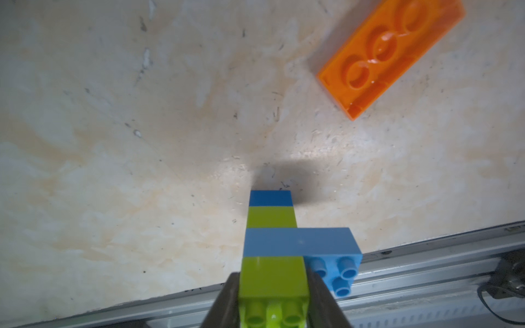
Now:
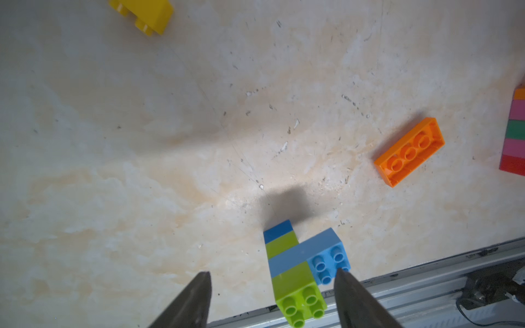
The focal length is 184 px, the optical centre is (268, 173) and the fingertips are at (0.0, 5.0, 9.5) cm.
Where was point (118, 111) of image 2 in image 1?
out of view
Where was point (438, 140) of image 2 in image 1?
[449, 9]
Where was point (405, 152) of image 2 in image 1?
[374, 47]
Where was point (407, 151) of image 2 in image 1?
[379, 44]
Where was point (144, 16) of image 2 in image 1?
out of view
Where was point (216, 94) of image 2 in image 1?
out of view
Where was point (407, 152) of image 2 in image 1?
[377, 46]
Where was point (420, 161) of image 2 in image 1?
[407, 64]
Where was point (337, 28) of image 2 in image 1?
out of view
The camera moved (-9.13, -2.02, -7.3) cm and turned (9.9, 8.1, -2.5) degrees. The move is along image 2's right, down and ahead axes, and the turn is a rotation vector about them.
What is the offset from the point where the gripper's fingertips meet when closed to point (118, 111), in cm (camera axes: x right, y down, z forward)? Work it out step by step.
Same point in image 1: out of view, so can't triangulate
Depth: about 14.1 cm
Right of the camera: about -11.5 cm
Down from the camera: about -4.5 cm
From the fingertips = (right, down, depth) - fingertips = (-11.5, -4.5, 14.1) - (0.0, 5.0, 9.5) = (-11.5, -9.5, 4.6) cm
If I closed now, would that point be between the fingertips? no
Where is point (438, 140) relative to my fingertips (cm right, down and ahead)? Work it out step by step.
Same point in image 1: (449, 9)
Lens distortion: small
With the camera's turn undone = (449, 9) rotated by (-9.9, -8.1, 2.5) degrees = (393, 78)
Parallax in y = 78 - 140 = -62 px
Pixels from centre = 78 - 173 = -95 px
Depth = (focal length * move down - pixels from centre * move ahead) / parallax = (184 * (-2.02) - (-95) * (-7.3)) / (-62) = (-371.68 - 693.5) / (-62) = -1065.18 / (-62) = 17.2 cm
Right of the camera = (x - centre x) * depth / focal length = (438 - 268) * 17.2 / 184 = 15.9 cm
Down from the camera = (y - centre y) * depth / focal length = (140 - 173) * 17.2 / 184 = -3.1 cm
From the fingertips = (right, down, depth) - fingertips = (15.9, -3.1, 17.2) - (0.0, 5.0, 9.5) = (15.9, -8.1, 7.7) cm
If I closed now, would that point be between the fingertips? no
